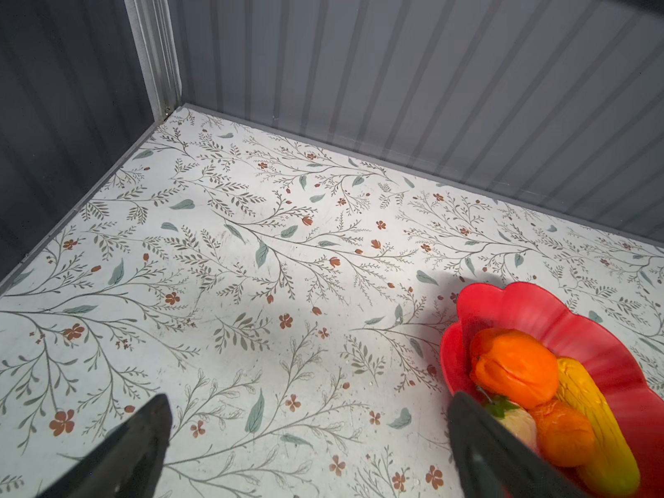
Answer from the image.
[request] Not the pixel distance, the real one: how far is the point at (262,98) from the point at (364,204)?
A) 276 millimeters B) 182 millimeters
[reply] A
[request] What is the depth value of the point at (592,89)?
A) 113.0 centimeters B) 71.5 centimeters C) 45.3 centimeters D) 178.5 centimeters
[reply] C
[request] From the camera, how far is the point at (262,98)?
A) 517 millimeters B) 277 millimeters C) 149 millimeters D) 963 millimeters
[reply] A
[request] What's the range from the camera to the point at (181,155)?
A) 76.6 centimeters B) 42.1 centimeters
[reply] B
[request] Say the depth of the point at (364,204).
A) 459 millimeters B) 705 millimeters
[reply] A
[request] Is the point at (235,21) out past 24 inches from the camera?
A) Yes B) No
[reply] B
